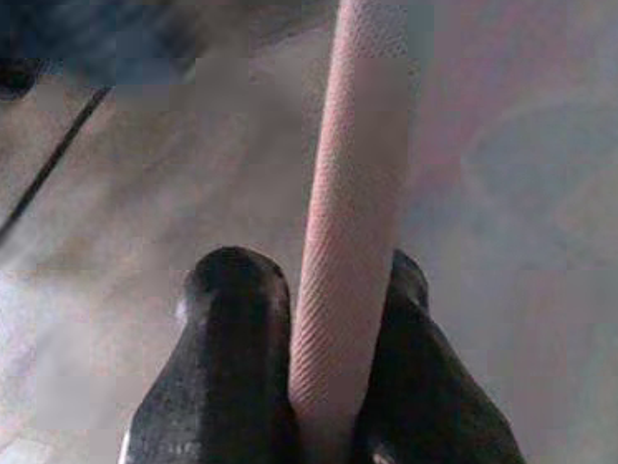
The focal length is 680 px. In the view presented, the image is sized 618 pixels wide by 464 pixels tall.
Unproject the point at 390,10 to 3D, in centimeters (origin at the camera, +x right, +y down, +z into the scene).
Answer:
(0.7, -2.0, 6.1)

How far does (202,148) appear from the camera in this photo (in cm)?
90.0

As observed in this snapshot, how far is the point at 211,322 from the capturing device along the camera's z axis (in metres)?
0.07

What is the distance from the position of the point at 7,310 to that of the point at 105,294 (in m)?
0.16

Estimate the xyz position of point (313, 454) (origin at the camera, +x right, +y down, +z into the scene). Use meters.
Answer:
(0.000, 0.022, 0.064)

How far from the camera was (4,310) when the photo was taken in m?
0.89

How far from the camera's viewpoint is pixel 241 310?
0.227ft

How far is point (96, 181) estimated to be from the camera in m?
0.93

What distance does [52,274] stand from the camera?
0.89 m

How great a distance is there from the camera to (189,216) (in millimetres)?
862

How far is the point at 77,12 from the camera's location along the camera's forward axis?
472mm

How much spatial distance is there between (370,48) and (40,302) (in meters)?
0.91

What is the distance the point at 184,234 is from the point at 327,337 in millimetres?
808

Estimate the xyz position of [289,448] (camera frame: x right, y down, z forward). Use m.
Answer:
(-0.002, 0.020, 0.061)

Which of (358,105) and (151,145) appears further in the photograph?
(151,145)

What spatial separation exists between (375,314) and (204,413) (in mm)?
18

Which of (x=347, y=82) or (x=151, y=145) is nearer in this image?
(x=347, y=82)

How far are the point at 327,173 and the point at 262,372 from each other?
0.064 ft

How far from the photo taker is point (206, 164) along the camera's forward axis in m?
0.89

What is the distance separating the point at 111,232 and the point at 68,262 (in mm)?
74
